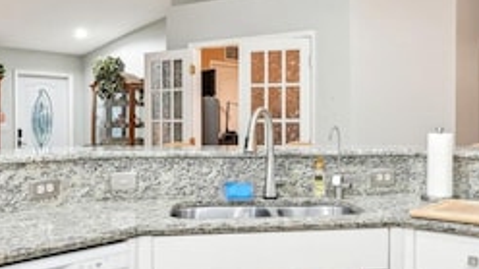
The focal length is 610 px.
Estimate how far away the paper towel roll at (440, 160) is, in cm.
258.6
